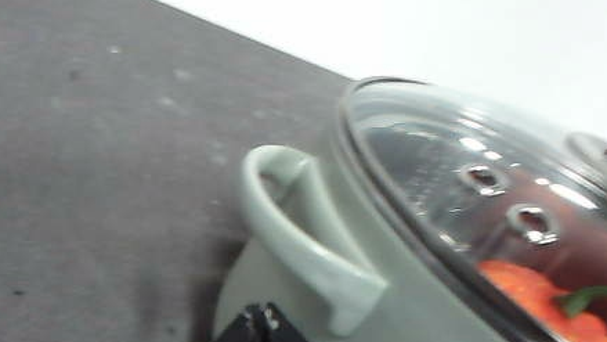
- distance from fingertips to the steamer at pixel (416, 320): 7.3 centimetres
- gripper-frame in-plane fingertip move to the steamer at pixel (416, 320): 4.7 centimetres to the right and 2.9 centimetres down
